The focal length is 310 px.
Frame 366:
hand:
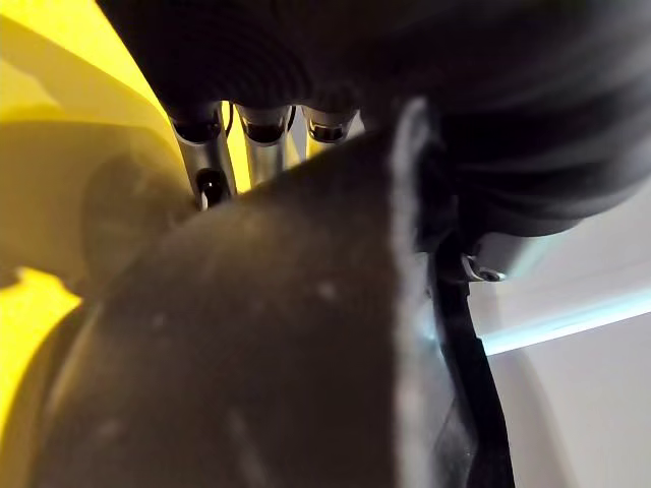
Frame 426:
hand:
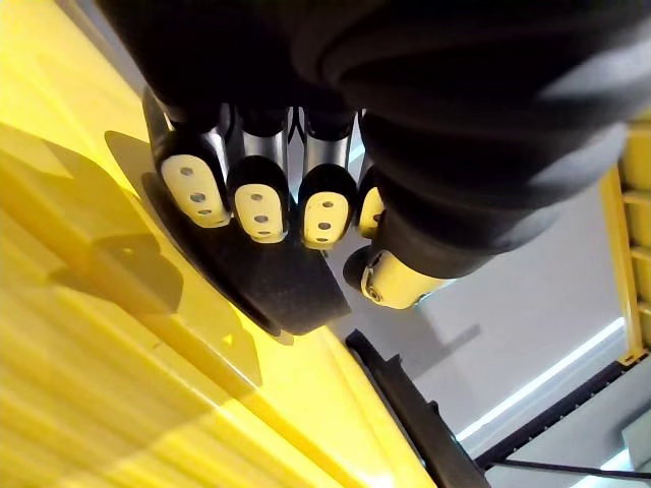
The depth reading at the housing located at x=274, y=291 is 0.162 meters.
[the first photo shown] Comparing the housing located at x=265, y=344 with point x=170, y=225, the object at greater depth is point x=170, y=225.
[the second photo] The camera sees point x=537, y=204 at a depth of 0.060 meters.
